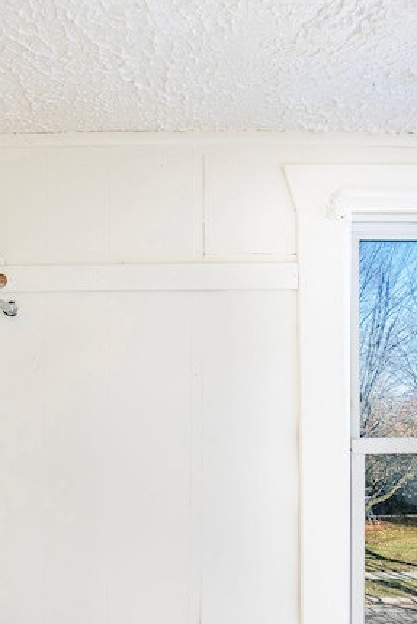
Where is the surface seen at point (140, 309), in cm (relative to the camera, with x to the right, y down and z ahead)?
(-21, 0, 209)

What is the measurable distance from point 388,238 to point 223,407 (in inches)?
30.0

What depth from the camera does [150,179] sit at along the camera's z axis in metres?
2.16

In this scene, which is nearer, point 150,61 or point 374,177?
point 150,61

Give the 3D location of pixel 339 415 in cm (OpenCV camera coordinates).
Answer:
(39, 32, 206)

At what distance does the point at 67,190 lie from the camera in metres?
2.14

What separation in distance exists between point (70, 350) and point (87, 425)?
23 cm

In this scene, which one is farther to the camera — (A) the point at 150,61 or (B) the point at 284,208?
(B) the point at 284,208

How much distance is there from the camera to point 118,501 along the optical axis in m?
1.98

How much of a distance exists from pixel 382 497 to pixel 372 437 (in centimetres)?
19

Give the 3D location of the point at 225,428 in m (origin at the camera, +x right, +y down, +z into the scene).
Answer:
(0.05, 0.35, 2.05)

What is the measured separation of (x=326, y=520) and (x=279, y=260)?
2.58 ft

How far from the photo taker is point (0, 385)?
2030 millimetres

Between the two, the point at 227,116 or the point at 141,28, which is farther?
the point at 227,116

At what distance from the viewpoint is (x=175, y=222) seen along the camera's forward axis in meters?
2.14

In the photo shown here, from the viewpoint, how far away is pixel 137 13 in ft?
5.21

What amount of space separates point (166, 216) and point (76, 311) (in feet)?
1.28

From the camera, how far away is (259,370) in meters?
2.08

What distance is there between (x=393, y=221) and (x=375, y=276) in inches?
6.8

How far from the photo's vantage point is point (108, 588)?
6.37ft

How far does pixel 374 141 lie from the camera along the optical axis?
7.33 feet
